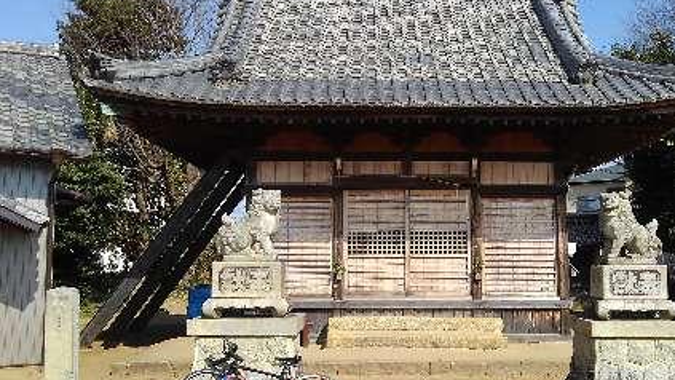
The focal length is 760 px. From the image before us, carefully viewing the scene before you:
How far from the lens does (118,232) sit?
25.8m

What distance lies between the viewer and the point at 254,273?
8.71 meters

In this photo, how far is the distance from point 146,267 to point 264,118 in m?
3.79

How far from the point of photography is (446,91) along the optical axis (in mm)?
14043

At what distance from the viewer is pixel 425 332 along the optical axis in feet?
45.3

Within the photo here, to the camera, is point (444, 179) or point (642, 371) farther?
point (444, 179)

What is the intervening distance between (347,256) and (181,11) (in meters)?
19.5

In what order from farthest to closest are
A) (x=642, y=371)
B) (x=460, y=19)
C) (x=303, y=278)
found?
(x=460, y=19) → (x=303, y=278) → (x=642, y=371)

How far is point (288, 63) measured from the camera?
15935 millimetres

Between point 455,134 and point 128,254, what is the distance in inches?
636

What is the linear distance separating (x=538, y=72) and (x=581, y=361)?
7894 mm

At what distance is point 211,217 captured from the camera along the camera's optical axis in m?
16.6

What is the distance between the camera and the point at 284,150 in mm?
14954

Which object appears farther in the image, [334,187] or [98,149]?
[98,149]

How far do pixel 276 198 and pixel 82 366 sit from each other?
243 inches

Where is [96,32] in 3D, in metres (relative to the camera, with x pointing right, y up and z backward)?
(-9.18, 6.01, -30.30)

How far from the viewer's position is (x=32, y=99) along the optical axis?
53.3ft

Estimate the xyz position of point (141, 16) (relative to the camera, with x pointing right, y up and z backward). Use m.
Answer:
(-7.54, 6.68, -30.45)

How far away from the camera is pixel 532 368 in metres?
11.8

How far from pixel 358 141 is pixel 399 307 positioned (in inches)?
132

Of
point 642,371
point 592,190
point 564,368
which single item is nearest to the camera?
point 642,371

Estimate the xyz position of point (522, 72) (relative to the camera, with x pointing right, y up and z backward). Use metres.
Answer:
(3.80, 2.41, -15.38)
